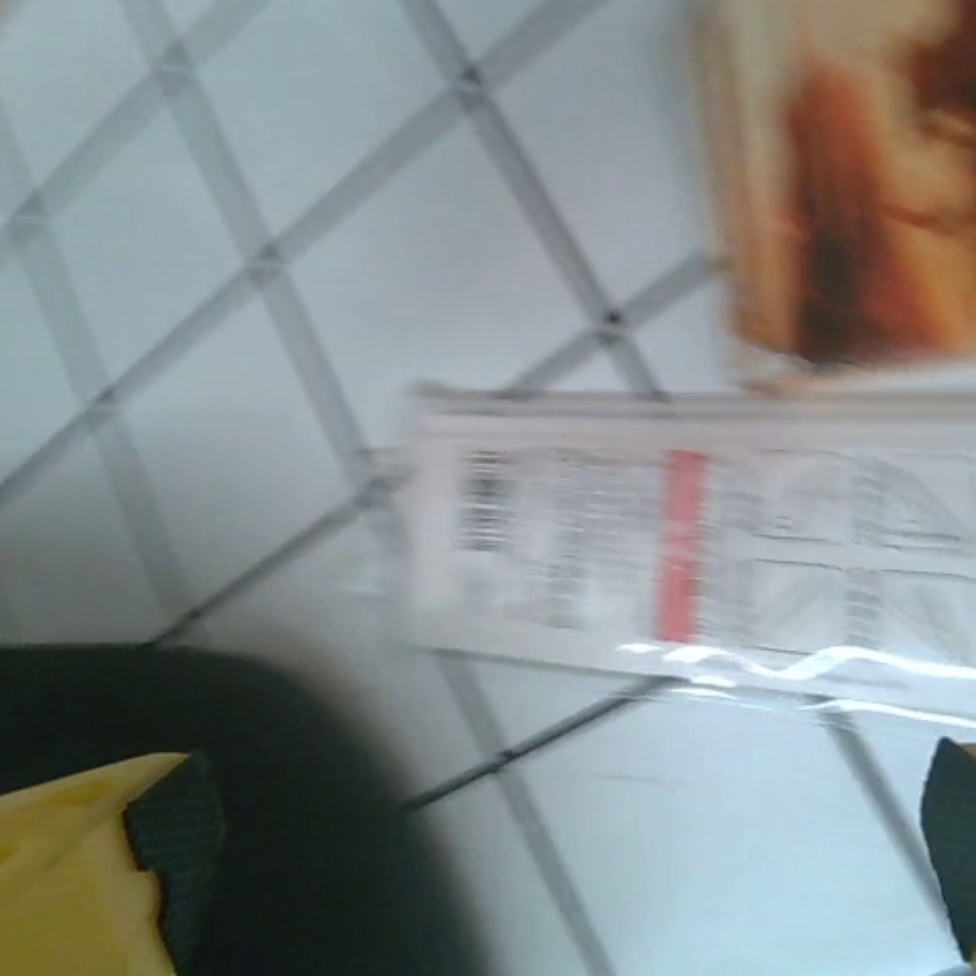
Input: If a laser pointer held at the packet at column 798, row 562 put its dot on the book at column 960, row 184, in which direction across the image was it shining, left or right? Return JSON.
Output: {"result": "right"}
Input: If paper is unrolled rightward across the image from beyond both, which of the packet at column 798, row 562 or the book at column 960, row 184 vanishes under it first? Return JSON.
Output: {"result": "the packet"}
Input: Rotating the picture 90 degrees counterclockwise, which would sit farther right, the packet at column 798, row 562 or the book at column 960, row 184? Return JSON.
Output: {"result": "the packet"}
